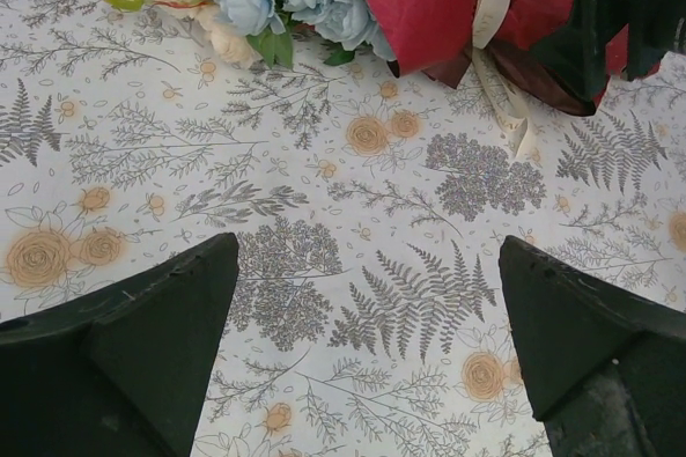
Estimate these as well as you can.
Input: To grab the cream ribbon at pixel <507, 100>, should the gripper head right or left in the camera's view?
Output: right
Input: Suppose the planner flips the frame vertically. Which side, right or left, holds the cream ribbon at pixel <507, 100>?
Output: right
